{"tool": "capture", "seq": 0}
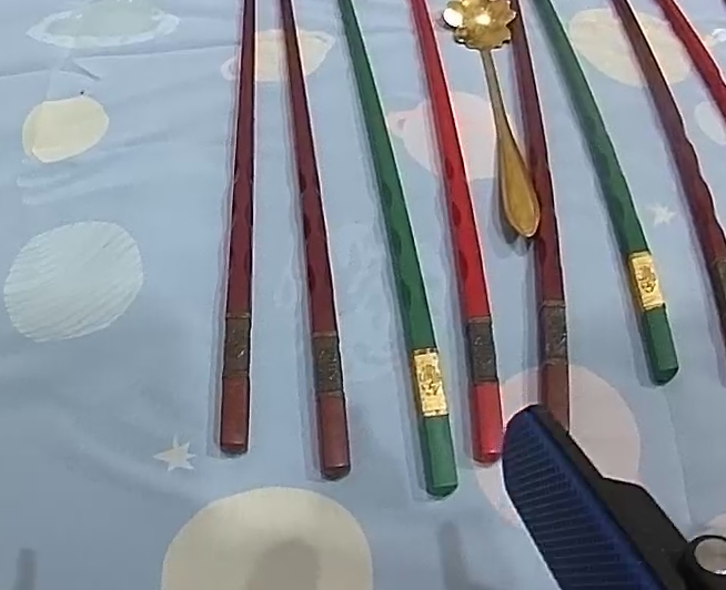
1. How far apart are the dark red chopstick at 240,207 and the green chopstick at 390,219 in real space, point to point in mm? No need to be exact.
I'd say 48mm.
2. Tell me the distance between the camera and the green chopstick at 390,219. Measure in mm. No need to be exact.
210mm.
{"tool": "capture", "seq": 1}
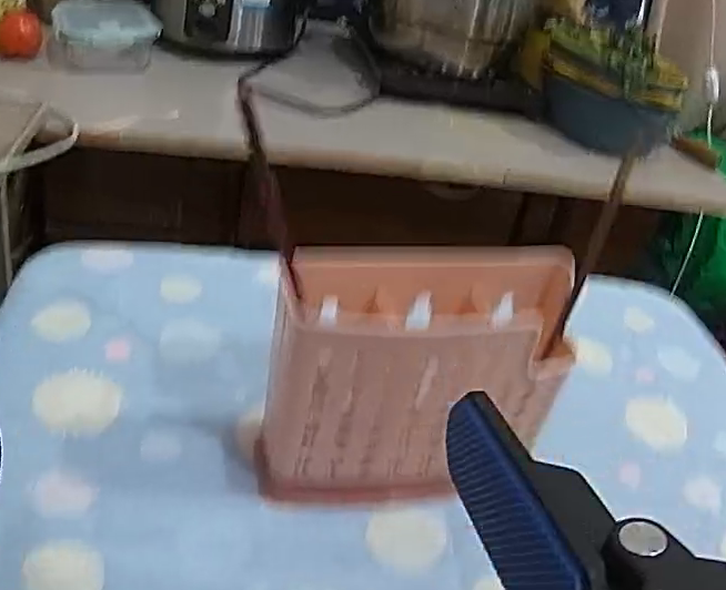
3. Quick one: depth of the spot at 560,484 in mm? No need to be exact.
Roughly 95mm.
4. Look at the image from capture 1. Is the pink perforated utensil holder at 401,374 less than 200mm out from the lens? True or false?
false
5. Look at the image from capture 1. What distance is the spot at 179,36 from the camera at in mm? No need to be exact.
Looks like 961mm.
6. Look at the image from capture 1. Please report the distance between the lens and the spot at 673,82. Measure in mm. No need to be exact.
About 939mm.
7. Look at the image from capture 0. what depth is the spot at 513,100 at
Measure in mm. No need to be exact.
242mm from the camera.
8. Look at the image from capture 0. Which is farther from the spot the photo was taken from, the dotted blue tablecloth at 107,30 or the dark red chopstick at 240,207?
Farther: the dotted blue tablecloth
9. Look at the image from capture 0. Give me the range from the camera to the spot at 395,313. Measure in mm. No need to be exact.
198mm, roughly.
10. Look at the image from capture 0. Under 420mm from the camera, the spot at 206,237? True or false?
true
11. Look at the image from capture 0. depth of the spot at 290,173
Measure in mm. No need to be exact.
225mm or so.
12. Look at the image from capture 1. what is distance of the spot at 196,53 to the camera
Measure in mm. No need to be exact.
Its depth is about 999mm.
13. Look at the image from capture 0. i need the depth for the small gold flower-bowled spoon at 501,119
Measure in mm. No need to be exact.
About 236mm.
